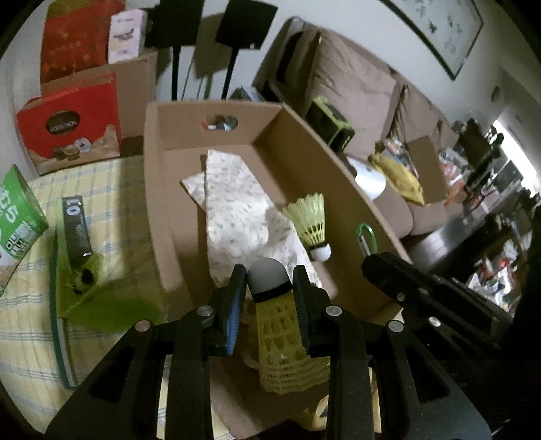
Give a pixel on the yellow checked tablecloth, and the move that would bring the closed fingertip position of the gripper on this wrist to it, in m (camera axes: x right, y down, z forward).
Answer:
[112,183], offset (-0.227, -0.086, 0.107)

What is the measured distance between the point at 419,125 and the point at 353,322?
1513 mm

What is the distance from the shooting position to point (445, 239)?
163.1cm

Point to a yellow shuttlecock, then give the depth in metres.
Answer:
(281,332), 0.102 metres

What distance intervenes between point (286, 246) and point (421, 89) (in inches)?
71.72

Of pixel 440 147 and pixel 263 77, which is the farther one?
pixel 440 147

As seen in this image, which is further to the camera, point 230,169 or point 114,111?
point 114,111

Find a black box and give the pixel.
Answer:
(76, 234)

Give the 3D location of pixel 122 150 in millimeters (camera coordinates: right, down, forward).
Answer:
(-442, -204, 493)

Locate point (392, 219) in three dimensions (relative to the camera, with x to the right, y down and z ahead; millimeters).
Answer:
(515, 5, 761)

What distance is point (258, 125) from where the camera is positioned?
1.128 ft

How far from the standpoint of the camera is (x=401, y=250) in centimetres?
20.6

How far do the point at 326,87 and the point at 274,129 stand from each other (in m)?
0.519

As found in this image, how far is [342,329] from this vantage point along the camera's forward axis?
0.221 ft

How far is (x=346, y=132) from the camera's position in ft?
1.491

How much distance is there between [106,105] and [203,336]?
0.571 meters

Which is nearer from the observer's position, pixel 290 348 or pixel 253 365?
pixel 290 348

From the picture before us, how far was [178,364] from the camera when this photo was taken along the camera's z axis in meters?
0.049

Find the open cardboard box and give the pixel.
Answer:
[156, 210]

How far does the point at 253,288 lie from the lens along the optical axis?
12.0cm

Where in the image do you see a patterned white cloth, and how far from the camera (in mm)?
[237,210], 254 mm

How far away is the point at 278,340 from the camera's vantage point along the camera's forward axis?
9.9 cm
